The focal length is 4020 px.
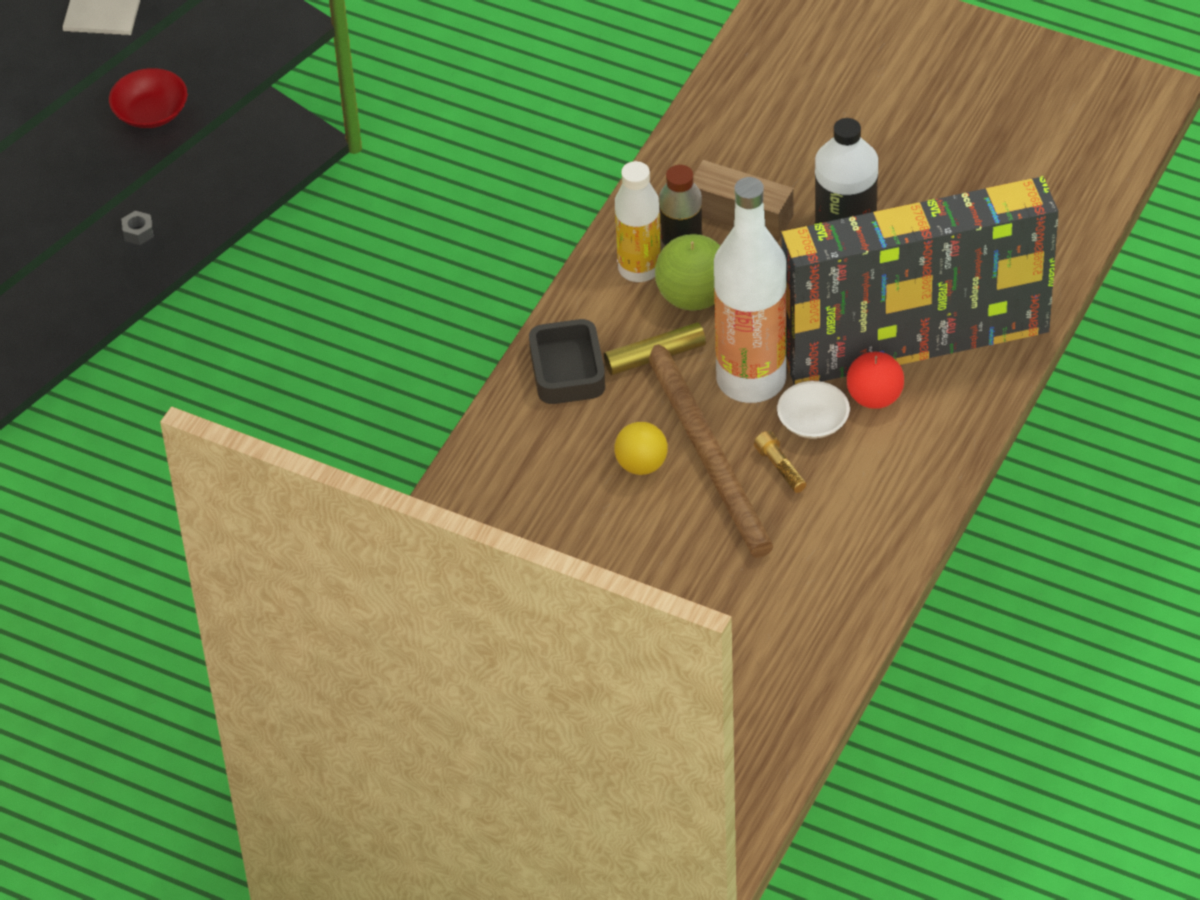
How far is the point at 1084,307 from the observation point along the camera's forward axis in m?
4.450

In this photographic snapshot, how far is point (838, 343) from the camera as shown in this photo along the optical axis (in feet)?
14.226

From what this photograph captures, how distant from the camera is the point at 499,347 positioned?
5235 millimetres

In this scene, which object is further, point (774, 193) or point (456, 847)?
point (774, 193)

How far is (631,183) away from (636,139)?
1.099 meters

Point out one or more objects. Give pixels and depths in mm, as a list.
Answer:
- bottle (637, 224): 4408 mm
- bolt (779, 460): 4287 mm

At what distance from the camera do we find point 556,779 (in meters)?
3.818

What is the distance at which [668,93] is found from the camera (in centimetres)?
551.5

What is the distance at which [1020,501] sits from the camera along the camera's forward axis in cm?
504.2

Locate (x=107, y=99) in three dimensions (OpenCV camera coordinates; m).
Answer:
(-0.638, -0.454, 5.211)

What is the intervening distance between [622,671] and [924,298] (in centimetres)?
84.5

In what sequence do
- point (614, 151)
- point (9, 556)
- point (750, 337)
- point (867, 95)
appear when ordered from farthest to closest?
point (614, 151) > point (9, 556) > point (867, 95) > point (750, 337)

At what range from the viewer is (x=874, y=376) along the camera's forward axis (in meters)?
4.312

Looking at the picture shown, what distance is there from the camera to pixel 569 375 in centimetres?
439.4

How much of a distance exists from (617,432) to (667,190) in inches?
11.32

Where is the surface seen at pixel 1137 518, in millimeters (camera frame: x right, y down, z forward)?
(671, 85, 5018)

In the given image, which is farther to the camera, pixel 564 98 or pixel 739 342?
pixel 564 98

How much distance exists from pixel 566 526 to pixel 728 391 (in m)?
0.248
